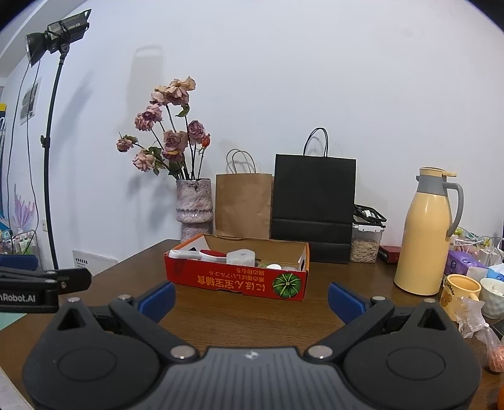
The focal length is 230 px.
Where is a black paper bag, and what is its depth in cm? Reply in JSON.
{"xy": [314, 190], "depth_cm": 68.7}
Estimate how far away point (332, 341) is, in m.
0.061
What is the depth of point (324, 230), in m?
0.697
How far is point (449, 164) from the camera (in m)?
0.654
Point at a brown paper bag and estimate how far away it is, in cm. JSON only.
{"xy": [242, 195], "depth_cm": 78.4}
